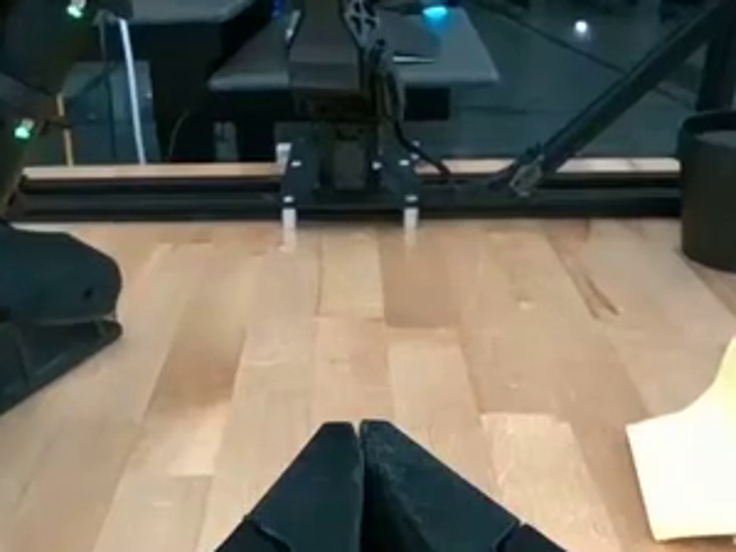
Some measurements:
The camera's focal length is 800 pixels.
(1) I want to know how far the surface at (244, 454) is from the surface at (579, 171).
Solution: 49.4 centimeters
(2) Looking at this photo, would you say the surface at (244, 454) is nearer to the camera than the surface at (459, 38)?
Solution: yep
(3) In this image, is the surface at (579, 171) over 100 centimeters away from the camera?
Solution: nope
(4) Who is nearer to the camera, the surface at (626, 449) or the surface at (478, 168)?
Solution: the surface at (626, 449)
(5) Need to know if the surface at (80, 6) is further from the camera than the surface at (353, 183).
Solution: nope
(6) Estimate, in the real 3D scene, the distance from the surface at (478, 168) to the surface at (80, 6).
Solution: 49.7 centimeters
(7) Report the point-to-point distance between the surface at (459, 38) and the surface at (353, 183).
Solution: 53.2 centimeters
